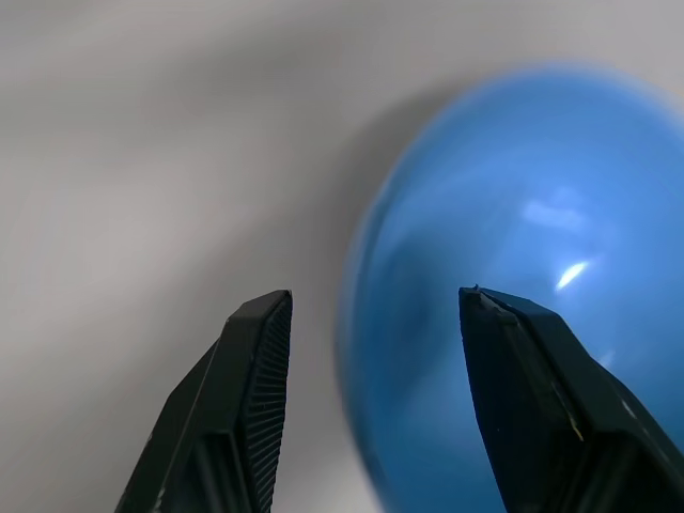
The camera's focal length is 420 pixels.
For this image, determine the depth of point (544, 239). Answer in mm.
~146 mm

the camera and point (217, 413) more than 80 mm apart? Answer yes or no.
no

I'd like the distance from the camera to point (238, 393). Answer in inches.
~2.5 in

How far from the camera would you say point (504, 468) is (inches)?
~2.9 in

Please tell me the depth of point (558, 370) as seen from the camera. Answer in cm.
~6.4 cm

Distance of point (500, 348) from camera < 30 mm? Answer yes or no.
no

